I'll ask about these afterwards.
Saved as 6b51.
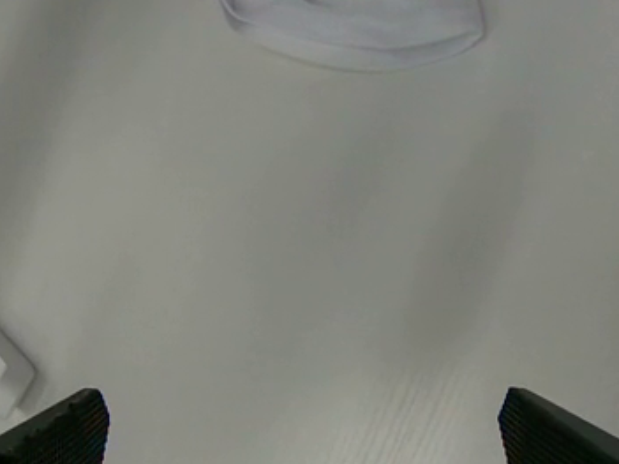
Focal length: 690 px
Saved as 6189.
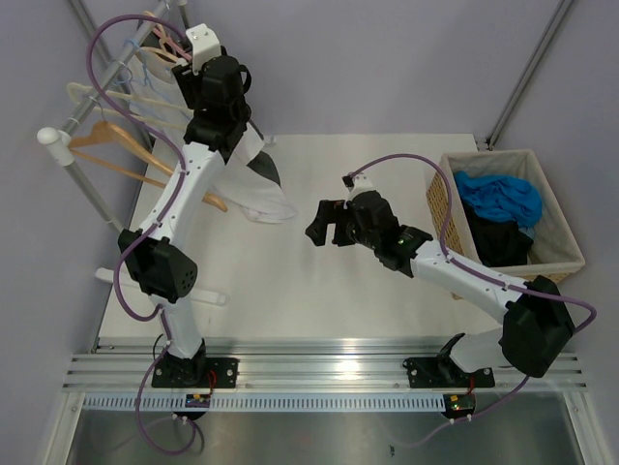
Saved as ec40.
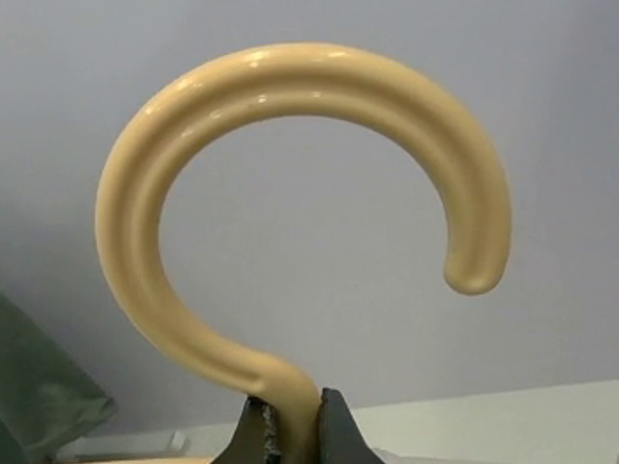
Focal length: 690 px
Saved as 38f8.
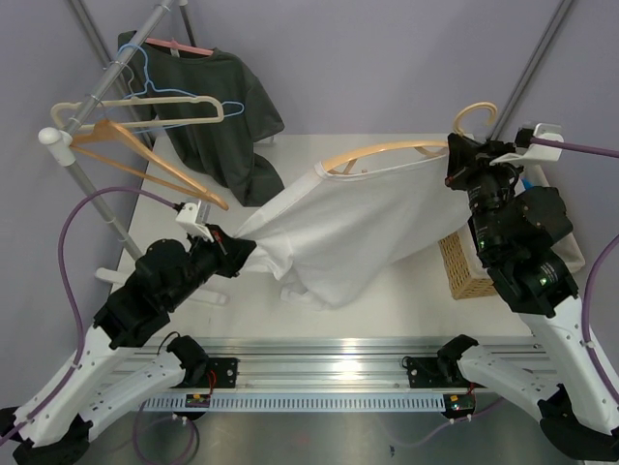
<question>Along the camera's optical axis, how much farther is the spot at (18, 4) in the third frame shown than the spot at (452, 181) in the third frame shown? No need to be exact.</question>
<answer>21 inches</answer>
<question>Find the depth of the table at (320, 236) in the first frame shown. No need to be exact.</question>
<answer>14 inches</answer>
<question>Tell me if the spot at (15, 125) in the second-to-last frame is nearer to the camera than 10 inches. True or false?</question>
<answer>false</answer>
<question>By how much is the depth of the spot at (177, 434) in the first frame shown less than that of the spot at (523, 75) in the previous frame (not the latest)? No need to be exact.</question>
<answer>10 inches</answer>
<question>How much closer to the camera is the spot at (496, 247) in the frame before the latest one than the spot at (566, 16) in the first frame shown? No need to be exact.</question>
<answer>8 inches</answer>
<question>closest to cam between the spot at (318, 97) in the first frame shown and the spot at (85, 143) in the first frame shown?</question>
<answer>the spot at (318, 97) in the first frame shown</answer>
